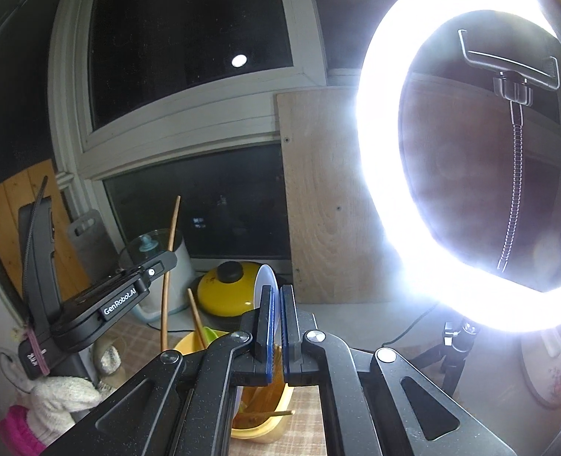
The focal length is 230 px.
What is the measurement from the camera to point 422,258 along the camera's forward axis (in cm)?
15.3

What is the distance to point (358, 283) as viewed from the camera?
1.404ft

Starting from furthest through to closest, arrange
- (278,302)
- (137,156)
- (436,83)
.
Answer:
1. (137,156)
2. (436,83)
3. (278,302)

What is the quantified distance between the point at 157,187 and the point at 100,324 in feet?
1.735

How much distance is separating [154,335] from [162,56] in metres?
0.627

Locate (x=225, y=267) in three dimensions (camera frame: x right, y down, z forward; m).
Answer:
(-0.100, 0.071, 0.406)

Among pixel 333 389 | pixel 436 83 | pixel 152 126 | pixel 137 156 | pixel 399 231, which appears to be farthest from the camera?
pixel 137 156

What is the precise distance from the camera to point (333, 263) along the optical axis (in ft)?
1.385

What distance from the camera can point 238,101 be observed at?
368 millimetres

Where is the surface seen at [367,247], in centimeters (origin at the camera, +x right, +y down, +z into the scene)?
(16.0, 3.5, 39.8)

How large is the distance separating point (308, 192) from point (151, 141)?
0.363m

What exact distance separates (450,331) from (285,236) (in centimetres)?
43.2

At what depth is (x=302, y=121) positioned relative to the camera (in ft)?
1.131

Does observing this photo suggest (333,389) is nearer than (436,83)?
Yes

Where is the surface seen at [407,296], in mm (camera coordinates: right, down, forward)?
(273, 145, 419)

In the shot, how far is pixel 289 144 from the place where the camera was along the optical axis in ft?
1.191

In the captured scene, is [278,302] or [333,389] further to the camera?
[278,302]

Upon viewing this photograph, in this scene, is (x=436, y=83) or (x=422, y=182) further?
(x=436, y=83)

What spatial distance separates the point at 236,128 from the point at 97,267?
615 mm

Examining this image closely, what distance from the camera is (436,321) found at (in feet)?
1.157

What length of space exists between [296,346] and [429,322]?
1.410 feet

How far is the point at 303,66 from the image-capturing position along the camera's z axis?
1.071 ft

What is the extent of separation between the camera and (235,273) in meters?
0.398
